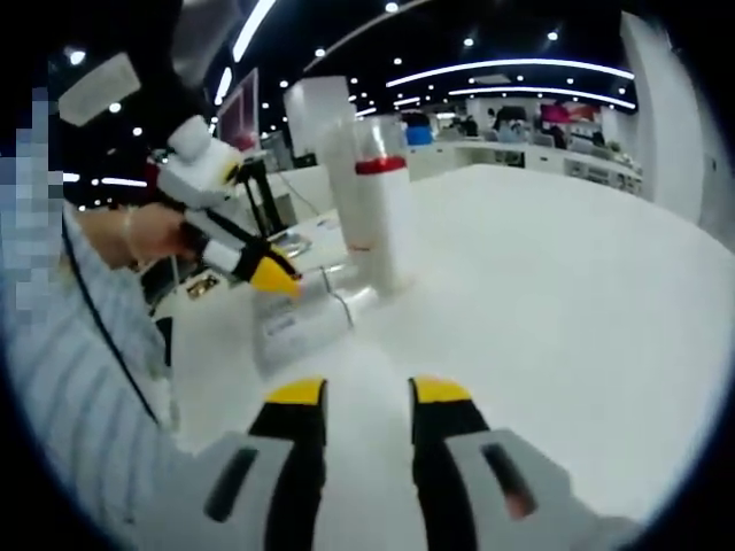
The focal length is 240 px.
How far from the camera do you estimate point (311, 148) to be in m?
4.103

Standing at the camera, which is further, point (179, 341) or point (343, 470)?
point (179, 341)

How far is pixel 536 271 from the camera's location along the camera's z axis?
8.76 inches

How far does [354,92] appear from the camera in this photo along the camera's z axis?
172.57 inches

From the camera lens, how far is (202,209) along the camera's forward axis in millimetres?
181

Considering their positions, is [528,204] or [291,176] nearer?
[528,204]

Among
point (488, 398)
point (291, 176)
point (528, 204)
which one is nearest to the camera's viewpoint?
point (488, 398)

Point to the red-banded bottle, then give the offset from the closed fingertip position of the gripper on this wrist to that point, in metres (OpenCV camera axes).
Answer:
(379,218), offset (-0.002, -0.102, 0.074)

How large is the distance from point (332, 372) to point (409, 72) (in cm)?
588.1

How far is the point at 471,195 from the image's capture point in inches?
19.35

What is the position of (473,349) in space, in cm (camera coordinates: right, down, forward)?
(7.9, 5.8, 16.4)

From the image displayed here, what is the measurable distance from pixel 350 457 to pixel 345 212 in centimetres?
22.1

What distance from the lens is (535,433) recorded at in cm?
9.4

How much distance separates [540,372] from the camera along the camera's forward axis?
5.03 inches

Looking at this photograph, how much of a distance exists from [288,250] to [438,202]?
31.5cm

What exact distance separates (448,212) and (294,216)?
1735 mm

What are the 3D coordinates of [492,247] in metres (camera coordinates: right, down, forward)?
(0.161, -0.034, 0.284)

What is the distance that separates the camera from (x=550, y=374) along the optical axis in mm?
123
